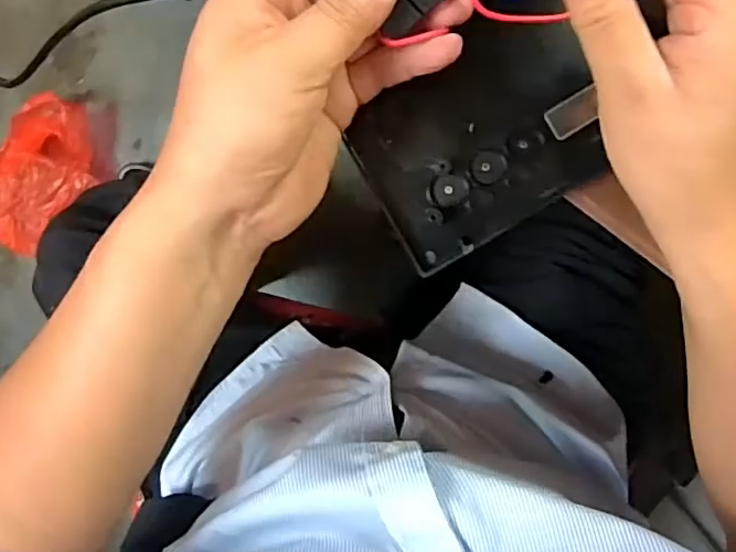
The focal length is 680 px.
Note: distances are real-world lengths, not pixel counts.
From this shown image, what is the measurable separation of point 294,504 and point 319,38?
218 millimetres

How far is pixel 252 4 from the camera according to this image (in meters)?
0.229

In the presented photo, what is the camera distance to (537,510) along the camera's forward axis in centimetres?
29.9

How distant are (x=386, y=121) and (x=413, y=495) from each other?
0.171 m

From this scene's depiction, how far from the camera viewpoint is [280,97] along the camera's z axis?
0.717 ft

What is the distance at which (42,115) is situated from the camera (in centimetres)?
101.8

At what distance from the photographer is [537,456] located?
0.404 meters

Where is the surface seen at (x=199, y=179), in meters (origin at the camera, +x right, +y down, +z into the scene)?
(-0.058, -0.032, 0.226)

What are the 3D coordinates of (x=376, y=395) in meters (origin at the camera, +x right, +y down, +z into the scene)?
(0.005, 0.073, 0.407)

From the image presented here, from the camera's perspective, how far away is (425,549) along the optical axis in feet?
0.980

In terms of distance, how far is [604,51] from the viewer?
0.659ft

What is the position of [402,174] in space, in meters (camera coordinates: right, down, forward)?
(0.015, -0.045, 0.300)

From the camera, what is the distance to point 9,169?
3.384ft

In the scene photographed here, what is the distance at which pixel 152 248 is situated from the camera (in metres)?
0.235
